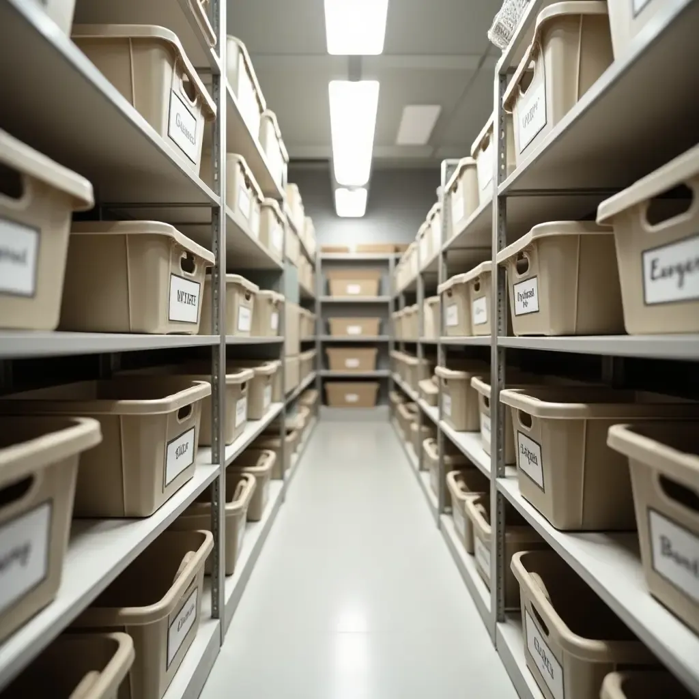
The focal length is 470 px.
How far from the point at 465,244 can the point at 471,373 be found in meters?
0.61

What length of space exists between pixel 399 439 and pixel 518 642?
2860 millimetres

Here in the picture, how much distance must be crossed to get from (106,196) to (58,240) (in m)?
0.93

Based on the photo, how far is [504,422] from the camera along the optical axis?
146 cm

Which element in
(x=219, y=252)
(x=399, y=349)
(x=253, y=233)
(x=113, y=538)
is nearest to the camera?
(x=113, y=538)

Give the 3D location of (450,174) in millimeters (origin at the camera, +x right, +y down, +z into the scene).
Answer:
(536, -925, 2475)

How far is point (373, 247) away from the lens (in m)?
5.20

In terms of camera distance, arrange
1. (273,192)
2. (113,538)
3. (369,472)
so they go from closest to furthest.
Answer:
(113,538)
(273,192)
(369,472)

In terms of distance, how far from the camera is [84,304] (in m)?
1.01

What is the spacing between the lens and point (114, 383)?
59.1 inches

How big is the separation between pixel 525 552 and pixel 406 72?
3.33m

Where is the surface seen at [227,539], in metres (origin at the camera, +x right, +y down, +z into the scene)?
(-0.42, 0.66, 1.62)

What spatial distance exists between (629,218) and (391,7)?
2650 millimetres

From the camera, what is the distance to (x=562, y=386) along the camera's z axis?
4.69 feet

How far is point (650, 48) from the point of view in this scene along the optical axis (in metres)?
0.68

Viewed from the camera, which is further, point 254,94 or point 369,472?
point 369,472

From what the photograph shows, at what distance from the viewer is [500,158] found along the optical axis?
4.68ft

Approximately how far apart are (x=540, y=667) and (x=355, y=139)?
3.06 m

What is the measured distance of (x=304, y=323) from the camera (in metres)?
4.03

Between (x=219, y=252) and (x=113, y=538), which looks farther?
(x=219, y=252)

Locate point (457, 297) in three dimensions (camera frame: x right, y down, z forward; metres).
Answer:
(0.47, -0.22, 2.02)

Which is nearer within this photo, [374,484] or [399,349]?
[374,484]

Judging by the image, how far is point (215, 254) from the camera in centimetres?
144
